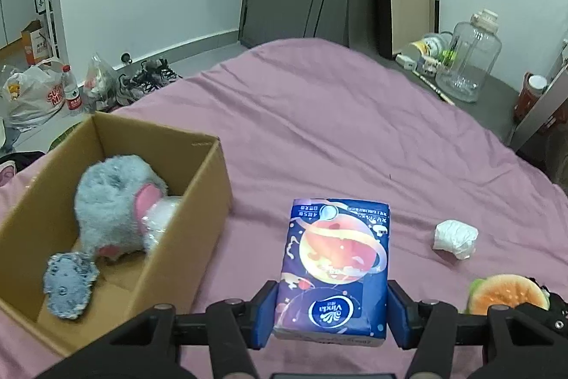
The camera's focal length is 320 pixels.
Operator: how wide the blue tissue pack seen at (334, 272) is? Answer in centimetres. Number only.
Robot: 4.5
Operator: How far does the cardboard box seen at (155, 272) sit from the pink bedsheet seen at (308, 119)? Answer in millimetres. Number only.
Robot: 319
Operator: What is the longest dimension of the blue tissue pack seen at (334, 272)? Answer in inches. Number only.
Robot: 2.6
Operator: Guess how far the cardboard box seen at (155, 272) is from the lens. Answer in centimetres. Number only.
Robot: 17.7
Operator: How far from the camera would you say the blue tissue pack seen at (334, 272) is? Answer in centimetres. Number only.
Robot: 13.4
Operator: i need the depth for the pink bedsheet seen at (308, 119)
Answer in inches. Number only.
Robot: 17.2
